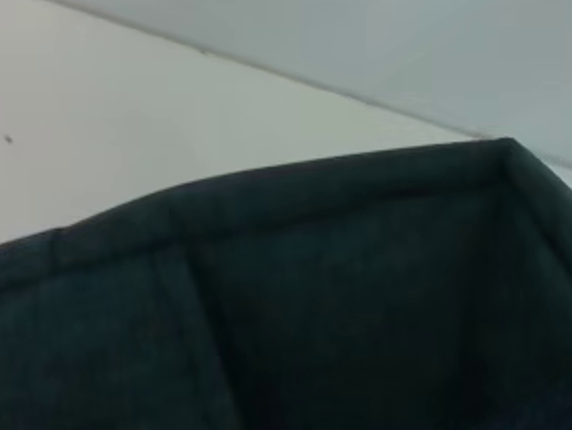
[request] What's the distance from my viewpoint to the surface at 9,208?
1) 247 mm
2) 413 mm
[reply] 2
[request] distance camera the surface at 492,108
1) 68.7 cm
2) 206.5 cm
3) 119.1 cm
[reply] 1
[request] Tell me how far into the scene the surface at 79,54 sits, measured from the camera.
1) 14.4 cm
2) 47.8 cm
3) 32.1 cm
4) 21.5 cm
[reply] 2
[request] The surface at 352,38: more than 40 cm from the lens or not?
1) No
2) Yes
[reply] 2
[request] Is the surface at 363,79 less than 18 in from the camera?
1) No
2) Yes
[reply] 1
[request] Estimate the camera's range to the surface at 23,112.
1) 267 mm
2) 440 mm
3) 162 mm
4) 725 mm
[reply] 2
